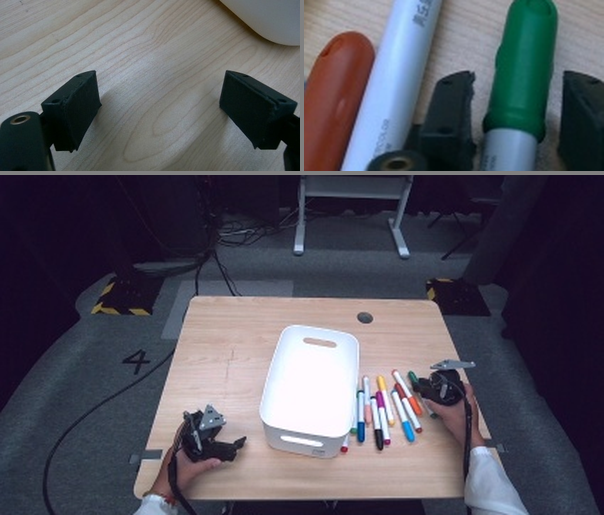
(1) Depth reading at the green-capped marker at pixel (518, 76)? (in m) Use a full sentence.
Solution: The depth of the green-capped marker at pixel (518, 76) is 0.099 m.
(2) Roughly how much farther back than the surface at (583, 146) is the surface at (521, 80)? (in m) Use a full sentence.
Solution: The surface at (521, 80) sits deeper in the scene than the surface at (583, 146), by 0.024 m.
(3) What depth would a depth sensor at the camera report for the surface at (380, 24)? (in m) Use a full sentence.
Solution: The distance between the camera and the surface at (380, 24) comes out to 0.131 m.
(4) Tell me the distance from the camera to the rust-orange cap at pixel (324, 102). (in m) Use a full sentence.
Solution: The rust-orange cap at pixel (324, 102) sits 0.104 m from the camera.
